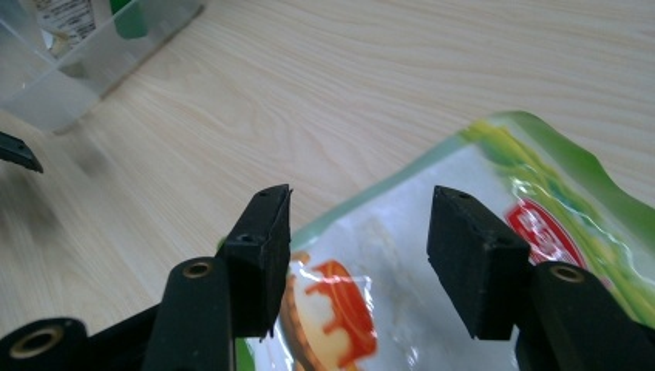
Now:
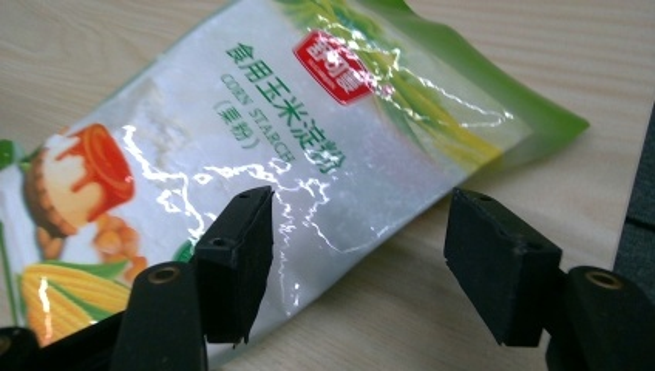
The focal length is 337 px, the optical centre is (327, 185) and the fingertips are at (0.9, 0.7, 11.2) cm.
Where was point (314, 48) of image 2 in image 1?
[525, 218]
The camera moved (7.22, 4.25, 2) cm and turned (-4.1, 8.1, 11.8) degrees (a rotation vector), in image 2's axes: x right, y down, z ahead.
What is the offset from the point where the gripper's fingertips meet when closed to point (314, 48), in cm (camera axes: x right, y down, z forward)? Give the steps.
Same point in image 1: (525, 218)
Lens distortion: small
Without the rotation = (525, 218) rotated by (4.1, -8.1, -11.8) degrees = (466, 159)
Disparity in x = 466 - 314 = 152 px
Pixels from centre = 466 - 327 = 139 px
Depth = (focal length * move right - pixels from centre * move ahead) / disparity = (337 * 7.22 - 139 * 2) / 152 = (2433.14 - 278) / 152 = 2155.14 / 152 = 14.2 cm
Right of the camera = (x - centre x) * depth / focal length = (314 - 327) * 14.2 / 337 = -0.5 cm
Down from the camera = (y - centre y) * depth / focal length = (48 - 185) * 14.2 / 337 = -5.8 cm
Offset = (right, down, depth) - fingertips = (-0.5, -5.8, 14.2) - (0.9, 0.7, 11.2) = (-1.4, -6.5, 3.0) cm
Between the fingers? no
